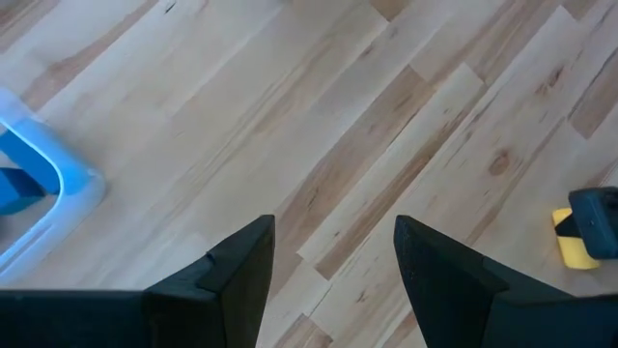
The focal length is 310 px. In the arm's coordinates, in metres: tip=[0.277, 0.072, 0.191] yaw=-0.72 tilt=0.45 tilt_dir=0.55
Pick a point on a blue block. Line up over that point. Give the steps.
Blue block: at (22, 192)
Where the gripper would land: (292, 213)
Offset right in the picture ≈ -0.226 m
Offset up in the picture ≈ 0.020 m
Picture right, in the arm's axes = (cos(yaw), sin(yaw)) = (cos(-0.72), sin(-0.72)) = (0.752, -0.659)
Picture up, in the arm's axes = (-sin(yaw), cos(yaw)) = (0.659, 0.752)
Move = offset right * picture right + offset up * picture up = -0.226 * (0.752, -0.659) + 0.020 * (0.659, 0.752) = (-0.157, 0.164) m
New position = tip + move = (0.277, 0.072) + (-0.157, 0.164) = (0.120, 0.236) m
Length of the move = sqrt((-0.157)^2 + 0.164^2) = 0.227 m
Already lined up (within 0.02 m)? 0.227 >= 0.02, so no
